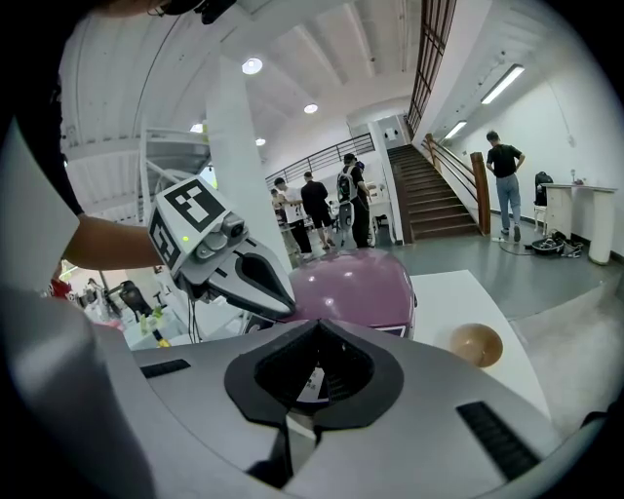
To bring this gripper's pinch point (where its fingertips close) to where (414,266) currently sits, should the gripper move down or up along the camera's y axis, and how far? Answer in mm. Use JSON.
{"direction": "down", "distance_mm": 170}

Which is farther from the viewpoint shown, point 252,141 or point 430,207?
point 430,207

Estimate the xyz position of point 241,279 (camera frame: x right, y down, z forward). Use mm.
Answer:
(-86, 34, 149)

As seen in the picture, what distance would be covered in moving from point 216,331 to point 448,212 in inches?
140.73

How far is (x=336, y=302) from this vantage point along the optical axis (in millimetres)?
174

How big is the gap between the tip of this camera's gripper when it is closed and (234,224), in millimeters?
127

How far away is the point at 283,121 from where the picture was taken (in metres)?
5.796

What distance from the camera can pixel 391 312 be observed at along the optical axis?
0.148 metres

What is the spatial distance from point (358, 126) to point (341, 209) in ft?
19.551

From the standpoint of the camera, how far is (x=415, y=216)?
2.516 m

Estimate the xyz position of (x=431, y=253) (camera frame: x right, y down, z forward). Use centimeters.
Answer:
(151.1, 7.7, 171.6)

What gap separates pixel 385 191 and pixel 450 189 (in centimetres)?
169.1

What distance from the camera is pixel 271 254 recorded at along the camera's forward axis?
0.197 m

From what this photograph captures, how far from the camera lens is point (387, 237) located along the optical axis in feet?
9.473

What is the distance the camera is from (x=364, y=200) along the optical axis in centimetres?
221.3

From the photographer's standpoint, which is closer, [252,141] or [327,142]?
[252,141]

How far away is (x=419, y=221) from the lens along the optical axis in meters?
2.378

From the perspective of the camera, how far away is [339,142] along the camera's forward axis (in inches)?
231.80

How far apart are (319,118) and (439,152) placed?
18.432 ft

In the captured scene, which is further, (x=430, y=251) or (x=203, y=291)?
(x=430, y=251)

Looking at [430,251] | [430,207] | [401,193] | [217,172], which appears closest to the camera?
[217,172]

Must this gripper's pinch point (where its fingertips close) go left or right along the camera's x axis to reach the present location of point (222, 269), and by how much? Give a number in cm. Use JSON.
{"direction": "left", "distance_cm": 9.7}

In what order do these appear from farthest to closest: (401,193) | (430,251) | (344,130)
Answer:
1. (344,130)
2. (401,193)
3. (430,251)

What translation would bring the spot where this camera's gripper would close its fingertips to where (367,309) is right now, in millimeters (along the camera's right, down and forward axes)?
(61, 17, 50)

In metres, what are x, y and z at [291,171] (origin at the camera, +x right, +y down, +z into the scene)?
(-1.442, -3.878, 6.814)

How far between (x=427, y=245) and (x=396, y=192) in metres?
0.952

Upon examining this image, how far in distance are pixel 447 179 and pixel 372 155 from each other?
11.153ft
